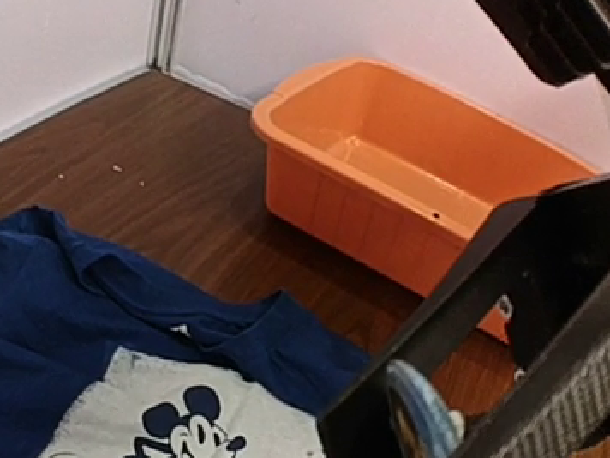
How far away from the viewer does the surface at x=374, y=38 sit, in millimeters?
689
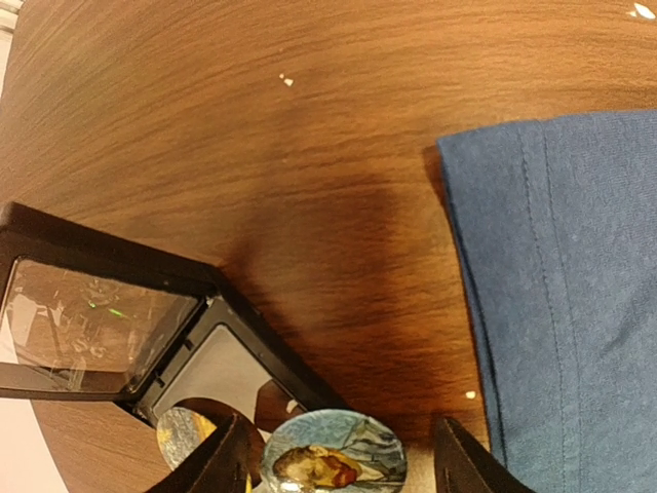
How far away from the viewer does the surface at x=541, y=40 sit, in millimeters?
77
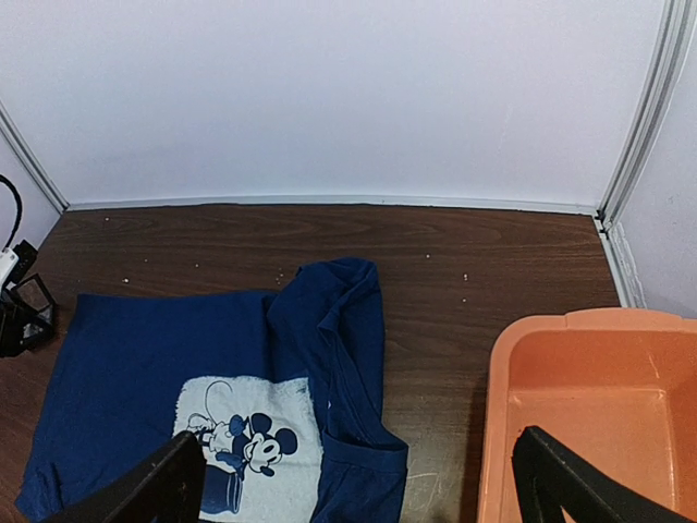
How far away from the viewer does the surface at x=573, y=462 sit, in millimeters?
65
